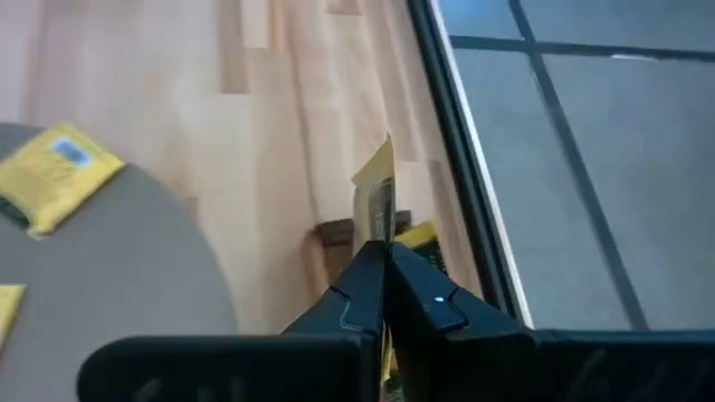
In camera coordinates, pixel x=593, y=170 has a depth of 1.531 metres.
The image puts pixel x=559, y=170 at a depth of 1.485 metres.
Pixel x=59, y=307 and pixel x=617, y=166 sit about 1.902 metres from each other.
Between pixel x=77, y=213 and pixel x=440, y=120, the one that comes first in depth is pixel x=77, y=213.
